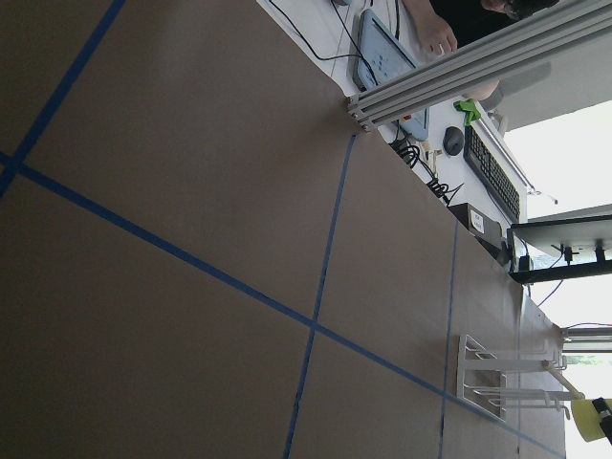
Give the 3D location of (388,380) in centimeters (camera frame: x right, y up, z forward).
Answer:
(13.4, -24.2, 72.5)

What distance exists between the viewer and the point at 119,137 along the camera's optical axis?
454 millimetres

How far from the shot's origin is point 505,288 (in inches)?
47.00

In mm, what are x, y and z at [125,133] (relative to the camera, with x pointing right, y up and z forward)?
(-187, 102, 460)

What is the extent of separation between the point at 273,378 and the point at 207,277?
0.155 metres

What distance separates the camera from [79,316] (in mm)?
397

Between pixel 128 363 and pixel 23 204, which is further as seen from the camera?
pixel 128 363

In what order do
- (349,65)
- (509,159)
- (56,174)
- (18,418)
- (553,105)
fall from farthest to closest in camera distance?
1. (553,105)
2. (509,159)
3. (349,65)
4. (56,174)
5. (18,418)

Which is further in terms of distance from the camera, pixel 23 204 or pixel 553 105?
pixel 553 105

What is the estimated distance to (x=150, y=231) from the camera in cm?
46.1

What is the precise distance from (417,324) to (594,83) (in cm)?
206.3

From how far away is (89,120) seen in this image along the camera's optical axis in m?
0.434

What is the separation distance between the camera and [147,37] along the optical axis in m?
0.500

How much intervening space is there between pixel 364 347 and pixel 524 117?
7.152ft

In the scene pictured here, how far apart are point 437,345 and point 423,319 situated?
6.9 centimetres

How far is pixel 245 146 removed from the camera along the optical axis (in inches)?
22.87

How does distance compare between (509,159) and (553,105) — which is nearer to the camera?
(509,159)

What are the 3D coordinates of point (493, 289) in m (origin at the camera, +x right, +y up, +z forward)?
(0.475, -0.145, 1.128)

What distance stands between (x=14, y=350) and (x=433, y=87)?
623mm

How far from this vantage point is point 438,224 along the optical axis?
0.961 metres

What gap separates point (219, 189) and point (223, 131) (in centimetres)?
7.8

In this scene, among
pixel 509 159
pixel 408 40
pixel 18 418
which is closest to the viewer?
pixel 18 418

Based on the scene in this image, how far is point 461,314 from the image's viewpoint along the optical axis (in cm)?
96.9
